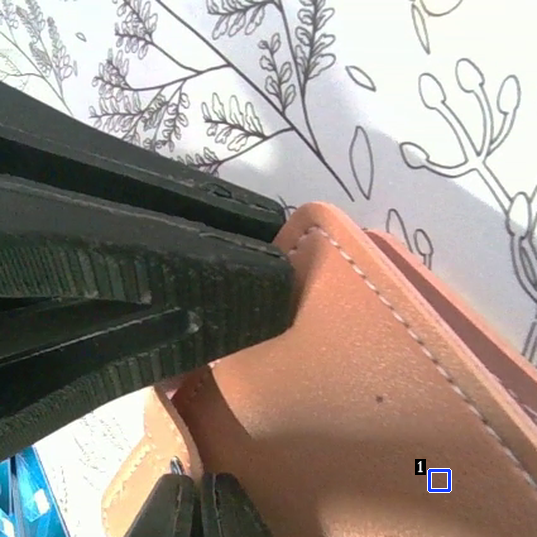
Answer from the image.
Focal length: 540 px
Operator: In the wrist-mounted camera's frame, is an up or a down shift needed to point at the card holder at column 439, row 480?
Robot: Up.
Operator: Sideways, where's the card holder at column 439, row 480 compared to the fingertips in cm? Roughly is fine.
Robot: 3 cm to the right.
